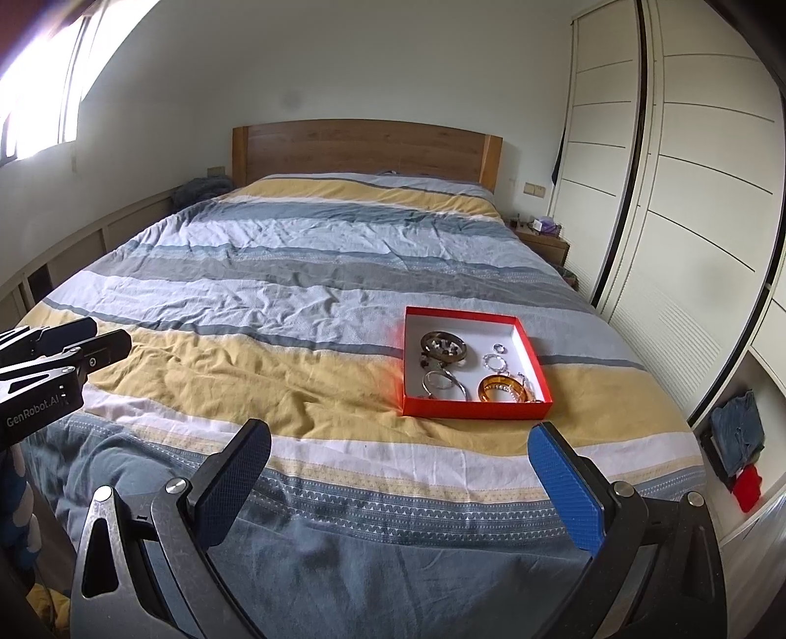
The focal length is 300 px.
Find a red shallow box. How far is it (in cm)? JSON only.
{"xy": [481, 331], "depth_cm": 53.8}
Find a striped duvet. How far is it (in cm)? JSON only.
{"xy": [263, 303], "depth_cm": 55.8}
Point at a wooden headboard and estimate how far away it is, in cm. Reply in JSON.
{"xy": [301, 145], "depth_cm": 166.2}
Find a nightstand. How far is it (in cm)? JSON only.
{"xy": [549, 247], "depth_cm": 174.4}
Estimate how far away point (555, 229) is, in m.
1.813
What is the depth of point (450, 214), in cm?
142.7
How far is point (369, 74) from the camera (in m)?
1.439
